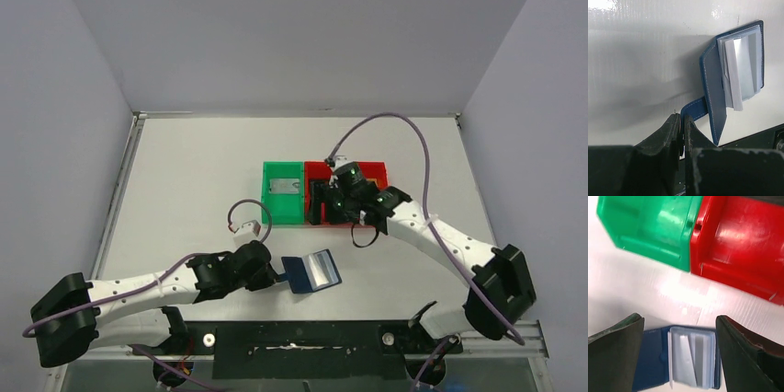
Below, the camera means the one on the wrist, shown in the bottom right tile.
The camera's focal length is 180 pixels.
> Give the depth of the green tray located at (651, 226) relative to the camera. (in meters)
0.264 m
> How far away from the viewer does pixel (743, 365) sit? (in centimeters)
8.4 cm
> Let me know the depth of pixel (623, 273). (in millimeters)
302 mm
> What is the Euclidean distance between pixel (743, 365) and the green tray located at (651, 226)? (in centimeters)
23.6 cm
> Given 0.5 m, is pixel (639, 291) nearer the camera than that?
yes
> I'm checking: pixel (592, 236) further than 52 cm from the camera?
no
